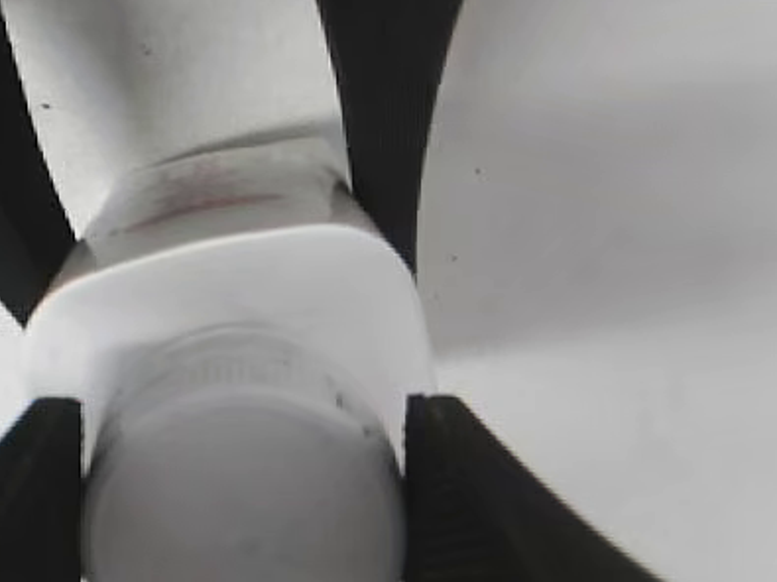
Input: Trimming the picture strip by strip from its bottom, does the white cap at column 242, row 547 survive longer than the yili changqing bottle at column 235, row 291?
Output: no
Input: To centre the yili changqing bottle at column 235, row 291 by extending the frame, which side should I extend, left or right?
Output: left
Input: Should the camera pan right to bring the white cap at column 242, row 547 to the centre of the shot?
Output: no
